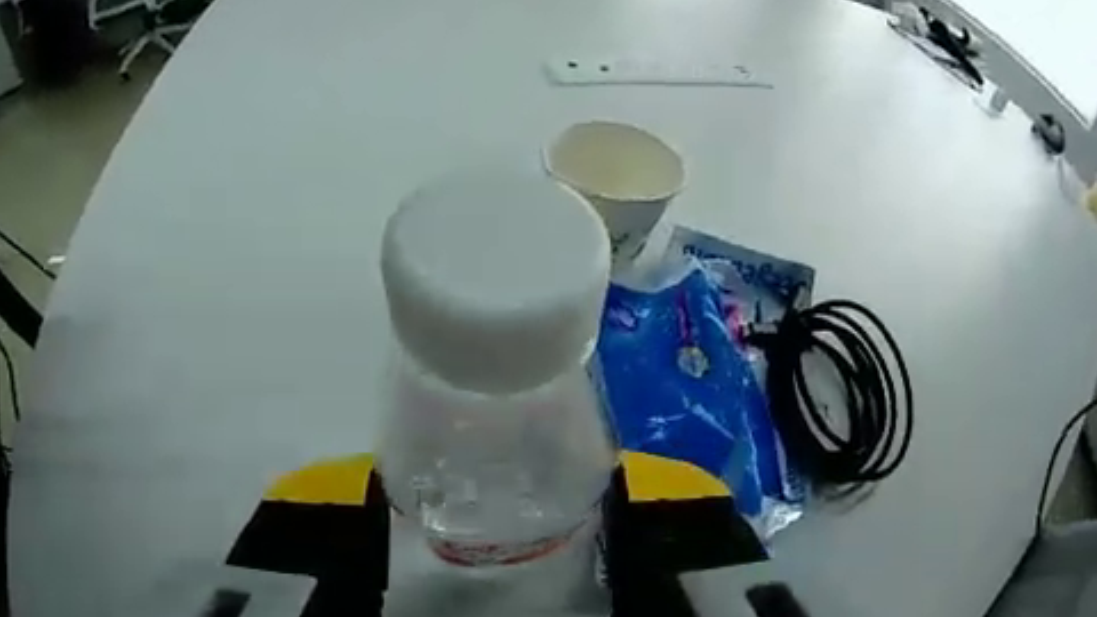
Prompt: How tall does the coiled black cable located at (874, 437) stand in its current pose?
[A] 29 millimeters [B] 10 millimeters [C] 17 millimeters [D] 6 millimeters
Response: [A] 29 millimeters

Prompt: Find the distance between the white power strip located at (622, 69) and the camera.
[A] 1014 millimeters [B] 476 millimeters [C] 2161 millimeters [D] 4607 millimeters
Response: [B] 476 millimeters

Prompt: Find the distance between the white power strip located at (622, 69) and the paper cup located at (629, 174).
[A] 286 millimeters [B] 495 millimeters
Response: [A] 286 millimeters

